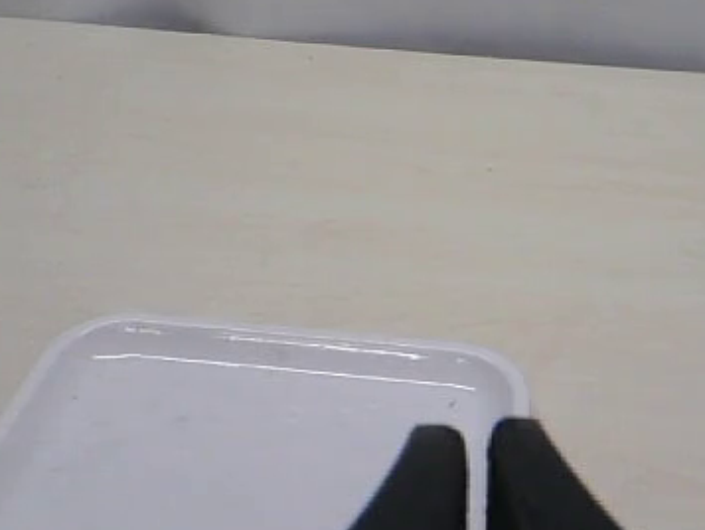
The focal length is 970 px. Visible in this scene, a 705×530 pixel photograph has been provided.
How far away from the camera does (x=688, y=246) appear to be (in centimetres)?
48.9

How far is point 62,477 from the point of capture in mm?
381

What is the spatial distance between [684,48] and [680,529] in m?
0.400

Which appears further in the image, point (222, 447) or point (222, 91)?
point (222, 91)

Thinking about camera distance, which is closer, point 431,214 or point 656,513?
point 656,513

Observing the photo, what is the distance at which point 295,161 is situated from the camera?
1.826 feet

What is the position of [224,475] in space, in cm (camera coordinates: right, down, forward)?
(-4.9, 8.0, 37.8)

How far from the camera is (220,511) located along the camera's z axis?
1.200 ft

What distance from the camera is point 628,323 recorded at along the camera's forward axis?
0.439m

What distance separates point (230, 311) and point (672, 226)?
23.4 cm

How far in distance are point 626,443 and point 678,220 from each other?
0.172 m

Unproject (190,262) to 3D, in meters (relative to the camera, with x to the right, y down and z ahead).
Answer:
(-0.077, -0.001, 0.478)

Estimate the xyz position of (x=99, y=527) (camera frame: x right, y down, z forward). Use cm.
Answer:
(-9.0, 9.4, 36.2)

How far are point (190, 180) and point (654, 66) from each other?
0.332m

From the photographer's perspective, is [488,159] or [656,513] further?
[488,159]

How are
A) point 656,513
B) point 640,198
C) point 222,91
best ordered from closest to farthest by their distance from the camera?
point 656,513 → point 640,198 → point 222,91

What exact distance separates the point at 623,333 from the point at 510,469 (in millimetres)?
352

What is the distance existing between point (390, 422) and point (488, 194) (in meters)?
0.176

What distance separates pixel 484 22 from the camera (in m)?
0.662

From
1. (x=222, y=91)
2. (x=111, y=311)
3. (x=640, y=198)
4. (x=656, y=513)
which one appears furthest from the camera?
(x=222, y=91)

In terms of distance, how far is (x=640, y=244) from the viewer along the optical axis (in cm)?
48.9

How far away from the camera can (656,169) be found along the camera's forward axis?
550 mm

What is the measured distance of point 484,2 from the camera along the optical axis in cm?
65.3
